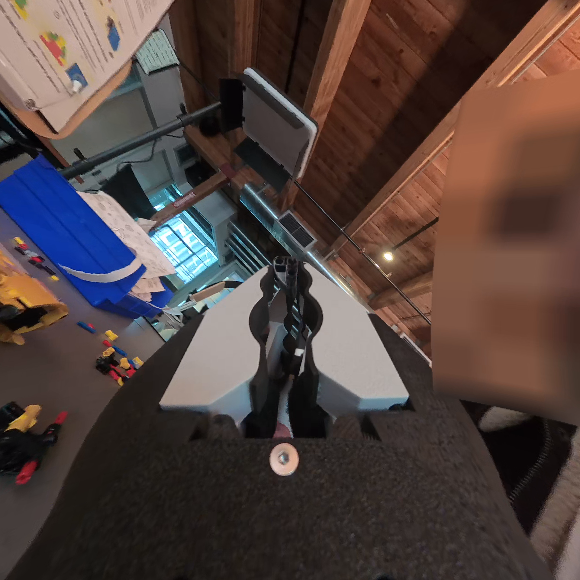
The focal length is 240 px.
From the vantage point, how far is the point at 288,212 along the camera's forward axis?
3.888 meters

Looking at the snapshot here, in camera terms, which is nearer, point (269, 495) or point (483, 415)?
point (269, 495)

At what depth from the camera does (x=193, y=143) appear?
4697mm

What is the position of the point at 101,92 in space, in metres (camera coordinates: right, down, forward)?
(-0.314, -0.329, 0.405)

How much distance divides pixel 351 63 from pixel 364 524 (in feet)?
11.025

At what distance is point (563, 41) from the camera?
152.3 cm

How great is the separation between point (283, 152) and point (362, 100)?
246.3cm

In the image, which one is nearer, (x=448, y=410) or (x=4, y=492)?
(x=448, y=410)

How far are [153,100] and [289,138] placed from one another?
181.65 inches

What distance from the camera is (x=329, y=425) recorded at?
171 mm

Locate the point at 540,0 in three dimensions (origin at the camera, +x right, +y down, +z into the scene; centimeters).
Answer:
(151.0, -174.3, 146.5)

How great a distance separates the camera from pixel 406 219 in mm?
3141

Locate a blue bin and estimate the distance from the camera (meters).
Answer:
[69,229], 0.408 meters

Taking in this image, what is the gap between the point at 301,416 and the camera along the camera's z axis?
179 mm

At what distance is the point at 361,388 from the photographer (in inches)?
2.66

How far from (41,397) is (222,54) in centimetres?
483.5

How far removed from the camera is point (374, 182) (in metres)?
3.091

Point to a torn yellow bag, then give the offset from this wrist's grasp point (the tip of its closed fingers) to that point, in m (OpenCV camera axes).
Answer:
(25,301), offset (-0.160, 0.021, -0.005)

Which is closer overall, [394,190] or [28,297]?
[28,297]
